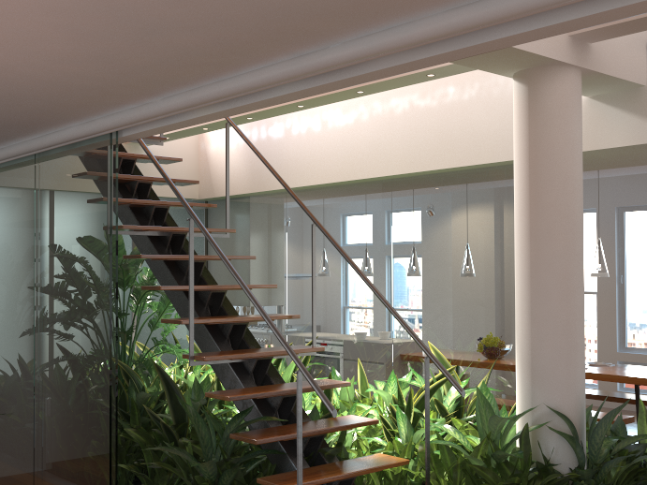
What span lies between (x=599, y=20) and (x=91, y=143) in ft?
9.11

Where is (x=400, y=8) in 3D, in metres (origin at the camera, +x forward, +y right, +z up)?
(2.43, 0.22, 0.68)

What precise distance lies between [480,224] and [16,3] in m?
3.72

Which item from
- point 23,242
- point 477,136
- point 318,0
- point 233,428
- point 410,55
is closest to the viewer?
point 318,0

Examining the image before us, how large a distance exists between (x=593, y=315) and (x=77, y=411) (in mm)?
7242

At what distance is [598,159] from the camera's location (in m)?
5.14

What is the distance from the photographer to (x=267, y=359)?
13.8 ft

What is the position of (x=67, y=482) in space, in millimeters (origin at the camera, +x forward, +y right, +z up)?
(4402, -1374, -1291)

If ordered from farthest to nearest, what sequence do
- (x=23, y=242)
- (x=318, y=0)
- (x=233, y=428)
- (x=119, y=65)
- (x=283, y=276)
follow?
1. (x=283, y=276)
2. (x=23, y=242)
3. (x=233, y=428)
4. (x=119, y=65)
5. (x=318, y=0)

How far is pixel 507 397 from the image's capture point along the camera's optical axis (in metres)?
5.30

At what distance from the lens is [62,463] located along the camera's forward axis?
14.6 feet

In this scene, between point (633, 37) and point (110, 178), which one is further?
point (633, 37)

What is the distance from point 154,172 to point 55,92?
155 inches

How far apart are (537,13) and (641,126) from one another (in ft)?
7.94

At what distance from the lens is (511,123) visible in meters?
5.15

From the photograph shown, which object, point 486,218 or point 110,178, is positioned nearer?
point 110,178

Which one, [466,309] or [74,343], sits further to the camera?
[466,309]

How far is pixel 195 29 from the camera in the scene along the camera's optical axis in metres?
2.60

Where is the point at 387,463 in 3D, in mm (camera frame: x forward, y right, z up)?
(3874, 296, -1033)

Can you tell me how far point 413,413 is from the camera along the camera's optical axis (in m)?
4.57

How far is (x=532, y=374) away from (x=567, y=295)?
16.5 inches

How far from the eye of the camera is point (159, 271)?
4698 millimetres

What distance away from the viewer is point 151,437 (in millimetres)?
4614
